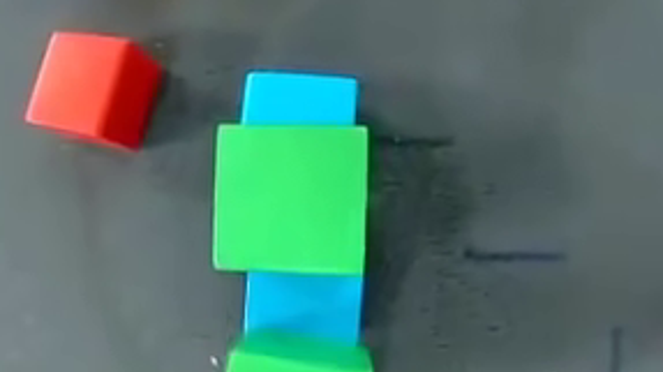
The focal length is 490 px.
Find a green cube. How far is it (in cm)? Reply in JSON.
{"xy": [287, 181], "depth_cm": 9.6}
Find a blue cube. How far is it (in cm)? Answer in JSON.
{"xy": [278, 95], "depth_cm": 12.4}
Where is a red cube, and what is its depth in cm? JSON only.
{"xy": [98, 82], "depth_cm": 12.9}
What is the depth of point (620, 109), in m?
0.144
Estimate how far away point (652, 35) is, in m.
0.142
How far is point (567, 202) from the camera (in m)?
0.146
